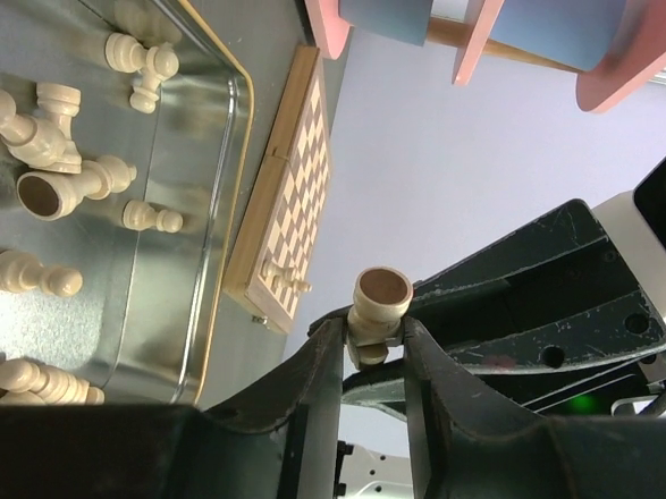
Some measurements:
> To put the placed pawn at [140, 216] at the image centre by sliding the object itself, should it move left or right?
right
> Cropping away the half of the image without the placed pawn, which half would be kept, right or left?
left
